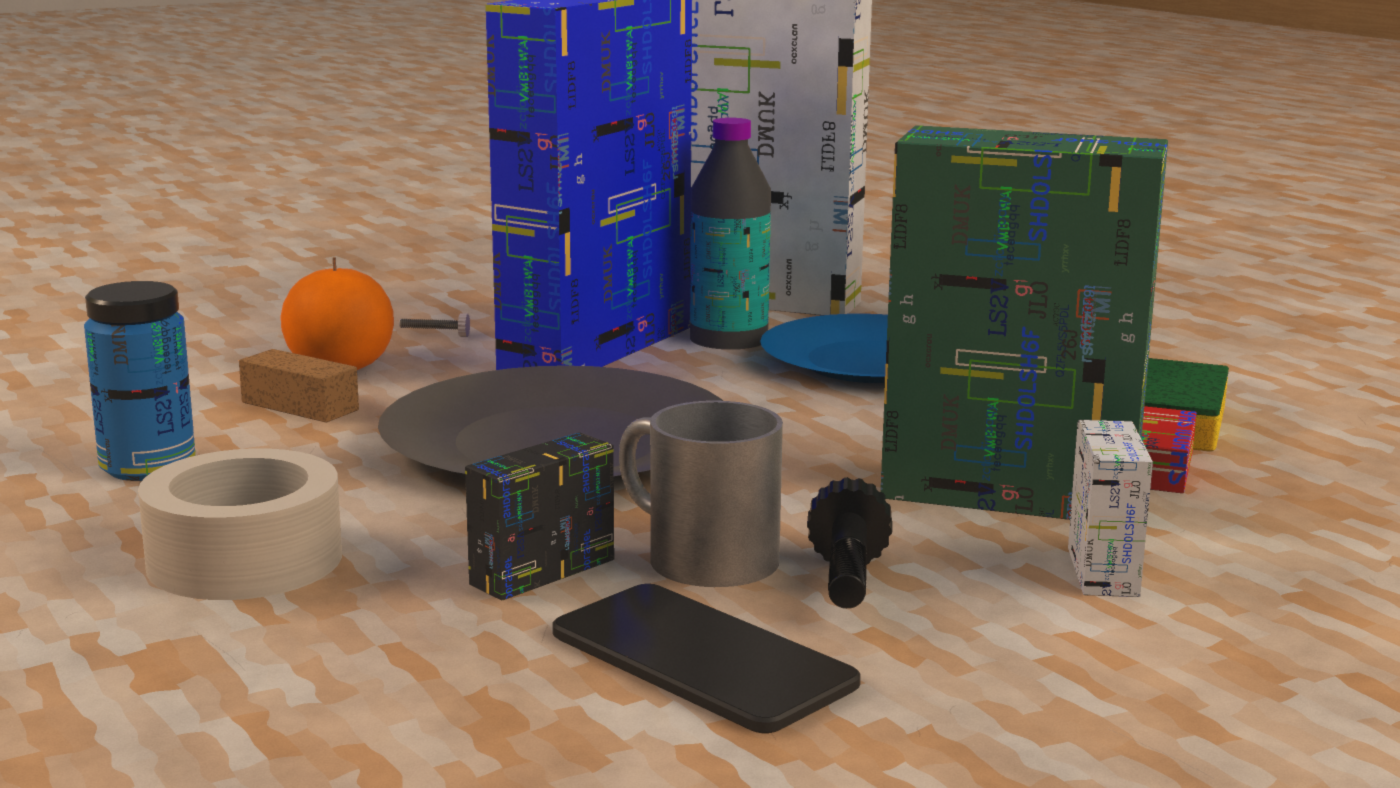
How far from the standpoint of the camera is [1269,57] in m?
3.187

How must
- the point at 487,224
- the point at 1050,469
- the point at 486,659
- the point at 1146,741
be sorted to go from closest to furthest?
the point at 1146,741, the point at 486,659, the point at 1050,469, the point at 487,224

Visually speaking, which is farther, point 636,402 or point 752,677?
point 636,402

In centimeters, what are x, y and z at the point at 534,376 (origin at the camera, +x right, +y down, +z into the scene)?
(-12.0, -1.3, 129.3)

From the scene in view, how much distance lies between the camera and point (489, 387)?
1.273m

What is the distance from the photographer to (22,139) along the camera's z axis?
7.531 feet

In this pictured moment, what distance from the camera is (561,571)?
98.6 centimetres

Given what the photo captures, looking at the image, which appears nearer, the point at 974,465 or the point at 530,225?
the point at 974,465

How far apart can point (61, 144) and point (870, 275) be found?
116.8 centimetres

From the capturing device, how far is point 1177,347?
1.431 metres

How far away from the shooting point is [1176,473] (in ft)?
3.666

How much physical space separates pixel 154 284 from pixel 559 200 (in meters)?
0.297

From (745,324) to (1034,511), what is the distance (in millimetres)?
391

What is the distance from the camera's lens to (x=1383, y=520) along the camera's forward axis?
3.545ft

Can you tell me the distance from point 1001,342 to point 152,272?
90.2cm

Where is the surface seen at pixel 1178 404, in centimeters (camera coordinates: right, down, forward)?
(32.1, 0.7, 119.2)

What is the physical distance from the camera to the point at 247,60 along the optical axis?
3.043 meters

